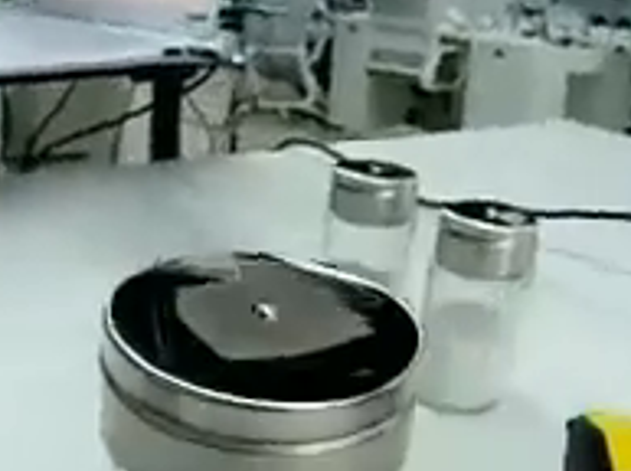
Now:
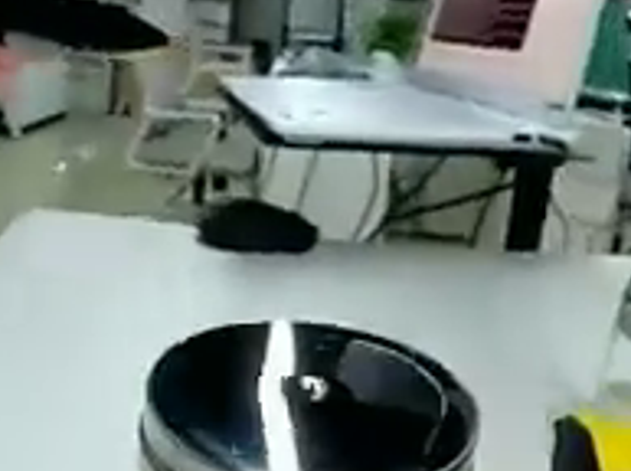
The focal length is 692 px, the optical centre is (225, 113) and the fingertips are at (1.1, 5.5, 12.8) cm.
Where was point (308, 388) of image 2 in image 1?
[261, 312]
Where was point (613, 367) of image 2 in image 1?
[332, 247]
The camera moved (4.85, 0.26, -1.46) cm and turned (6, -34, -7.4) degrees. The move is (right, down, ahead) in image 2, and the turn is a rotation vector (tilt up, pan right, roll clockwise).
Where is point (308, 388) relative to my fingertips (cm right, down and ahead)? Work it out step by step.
In image 1: (261, 312)
Lens distortion: noticeable, but triangulation still works here
With the camera's turn undone = (261, 312) rotated by (-6, 34, 7.4) degrees = (714, 490)
Shift in x = 714 - 308 = 406 px
Pixels from centre = 714 - 225 = 489 px
Depth = (focal length × move right - pixels from centre × move ahead) / shift = (692 × 4.85 - 489 × (-1.46)) / 406 = (3356.2 - (-713.94)) / 406 = 4070.14 / 406 = 10.0 cm
Right of the camera ≈ 1.3 cm
Down from the camera ≈ 4.2 cm
Offset = (right, down, depth) - fingertips = (1.3, 4.2, 10.0) - (1.1, 5.5, 12.8) = (0.2, -1.3, -2.8) cm
Is that point where the fingertips would close? maybe
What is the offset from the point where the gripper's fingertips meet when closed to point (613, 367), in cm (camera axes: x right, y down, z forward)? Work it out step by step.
In image 1: (332, 247)
Lens distortion: too large to triangulate
Estimated depth ≈ 26.0 cm
Right of the camera ≈ 17.4 cm
Down from the camera ≈ 11.5 cm
Offset = (right, down, depth) - fingertips = (17.4, 11.5, 26.0) - (1.1, 5.5, 12.8) = (16.3, 6.0, 13.2) cm
Is that point where the fingertips would close? no
